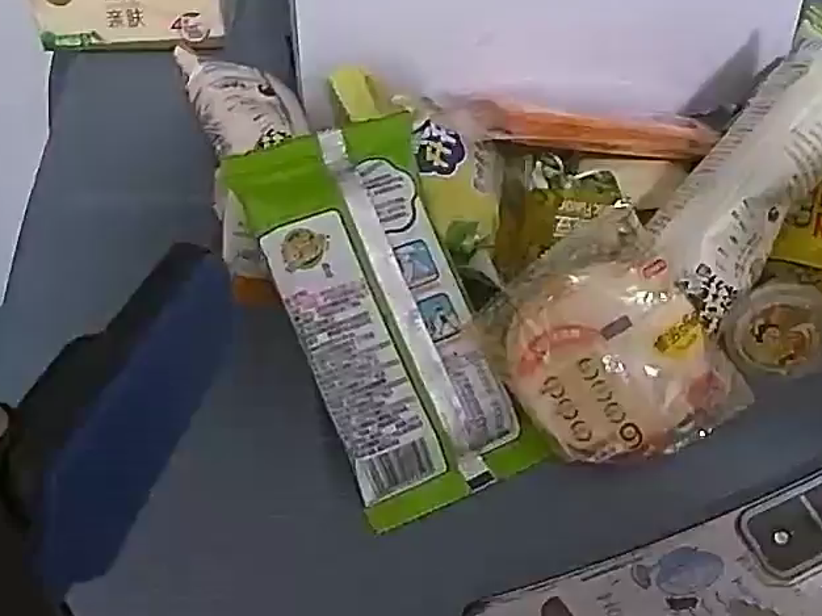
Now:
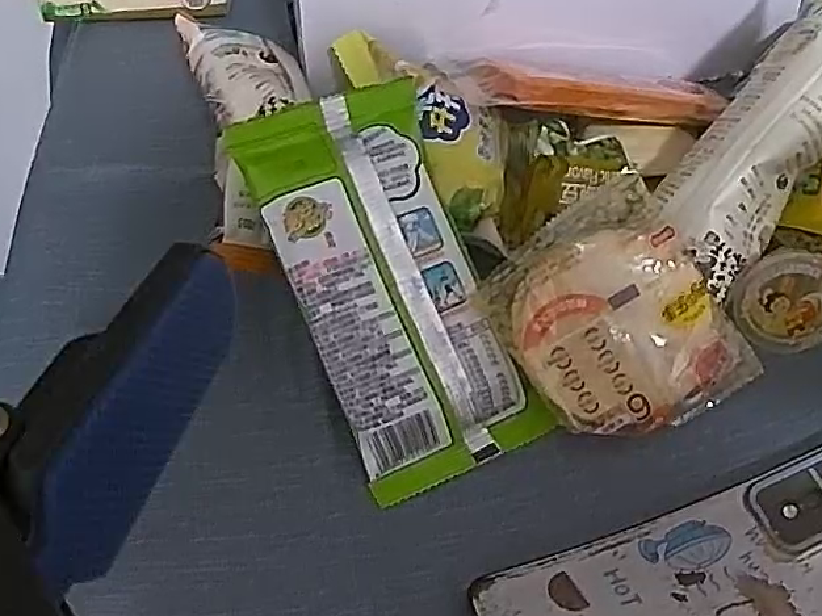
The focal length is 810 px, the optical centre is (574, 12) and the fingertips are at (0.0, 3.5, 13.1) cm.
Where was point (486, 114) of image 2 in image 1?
[482, 148]
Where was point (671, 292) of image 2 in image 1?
[664, 322]
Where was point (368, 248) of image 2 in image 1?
[365, 278]
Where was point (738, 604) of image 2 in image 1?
out of view
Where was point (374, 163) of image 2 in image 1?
[371, 195]
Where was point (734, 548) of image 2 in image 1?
[726, 573]
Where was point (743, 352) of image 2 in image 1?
[735, 382]
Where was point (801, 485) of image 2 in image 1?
[792, 512]
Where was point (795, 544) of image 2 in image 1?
[786, 570]
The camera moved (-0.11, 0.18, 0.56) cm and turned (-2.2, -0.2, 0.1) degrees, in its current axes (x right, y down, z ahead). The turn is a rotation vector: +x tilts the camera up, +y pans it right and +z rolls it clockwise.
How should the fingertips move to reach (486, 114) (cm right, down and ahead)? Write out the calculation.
Same point in image 1: (482, 148)
Lens distortion: small
Corrected for the turn = (482, 148) rotated by (2.2, 0.2, -0.1) degrees = (486, 116)
Parallax in y = 116 - 114 = 2 px, too small to triangulate
Depth: about 35.8 cm
Right of the camera = (x - centre x) * depth / focal length = (486 - 574) * 35.8 / 810 = -3.9 cm
Down from the camera = (y - centre y) * depth / focal length = (114 - 12) * 35.8 / 810 = 4.5 cm
From the fingertips = (right, down, depth) - fingertips = (-3.9, 4.5, 35.8) - (0.0, 3.5, 13.1) = (-3.9, 1.0, 22.7) cm
Would closing now pinch that exact spot? no
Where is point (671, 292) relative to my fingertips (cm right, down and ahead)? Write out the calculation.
Same point in image 1: (664, 322)
Lens distortion: too large to triangulate
Depth: about 28.6 cm
Right of the camera: about 3.6 cm
Down from the camera: about 10.3 cm
From the fingertips = (right, down, depth) - fingertips = (3.6, 10.3, 28.6) - (0.0, 3.5, 13.1) = (3.6, 6.8, 15.5) cm
Would closing now pinch that exact spot? no
